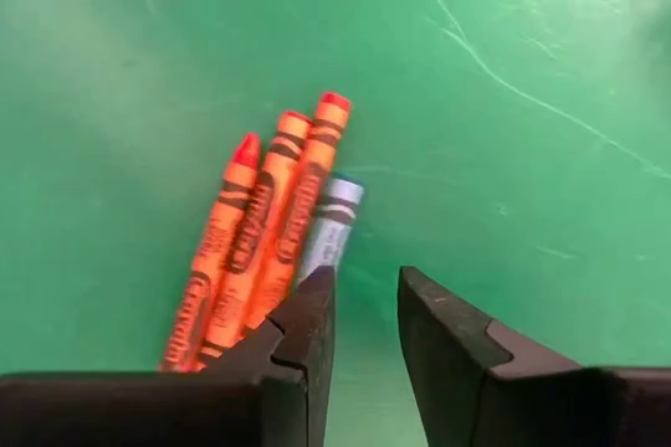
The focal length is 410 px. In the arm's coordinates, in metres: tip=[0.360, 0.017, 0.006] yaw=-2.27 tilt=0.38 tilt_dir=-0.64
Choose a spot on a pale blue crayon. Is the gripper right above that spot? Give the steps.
Pale blue crayon: at (328, 224)
Going straight down, the gripper lands at: (372, 282)
Gap right in the image ~ -0.013 m
Gap up in the image ~ 0.017 m
Image right, in the arm's axes = (cos(yaw), sin(yaw)) = (cos(-2.27), sin(-2.27)) = (-0.644, -0.765)
Image up, in the arm's axes = (-sin(yaw), cos(yaw)) = (0.765, -0.644)
Move = gap right * image right + gap up * image up = -0.013 * (-0.644, -0.765) + 0.017 * (0.765, -0.644) = (0.021, -0.001) m
Goal = tip + move = (0.360, 0.017) + (0.021, -0.001) = (0.381, 0.016) m
Distance to move = sqrt(0.021**2 + (-0.001)**2) = 0.021 m
Lined up (within 0.02 m)? 0.021 >= 0.02, so no
